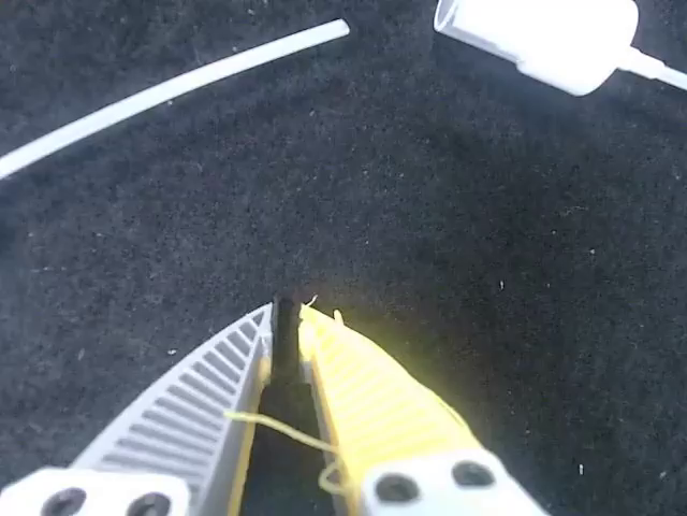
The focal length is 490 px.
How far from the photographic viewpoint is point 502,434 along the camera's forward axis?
0.136 meters

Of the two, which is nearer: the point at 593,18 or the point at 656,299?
the point at 593,18

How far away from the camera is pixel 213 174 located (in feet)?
0.394

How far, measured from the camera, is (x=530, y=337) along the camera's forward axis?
136 millimetres

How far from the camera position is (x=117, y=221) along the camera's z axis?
0.383 feet

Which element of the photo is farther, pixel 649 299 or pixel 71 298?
pixel 649 299

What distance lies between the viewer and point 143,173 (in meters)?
0.117

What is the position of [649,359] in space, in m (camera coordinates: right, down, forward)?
(0.093, 0.032, 0.143)

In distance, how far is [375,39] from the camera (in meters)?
0.125

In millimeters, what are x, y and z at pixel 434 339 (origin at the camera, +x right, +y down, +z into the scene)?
(28, 24, 131)

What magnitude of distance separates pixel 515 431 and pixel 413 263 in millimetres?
56

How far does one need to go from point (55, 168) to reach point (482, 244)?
0.356 feet

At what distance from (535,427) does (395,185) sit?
3.09 inches

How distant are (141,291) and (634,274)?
13.5 centimetres

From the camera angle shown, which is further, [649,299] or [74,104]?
[649,299]

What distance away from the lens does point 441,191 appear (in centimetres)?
13.0

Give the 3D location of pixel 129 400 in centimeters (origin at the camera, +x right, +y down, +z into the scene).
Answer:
(-4.9, 3.6, 11.8)

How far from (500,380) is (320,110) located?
0.287 ft

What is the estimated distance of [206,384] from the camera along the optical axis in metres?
0.093

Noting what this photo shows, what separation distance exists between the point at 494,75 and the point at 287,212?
0.218 ft

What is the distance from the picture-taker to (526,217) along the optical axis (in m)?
0.134
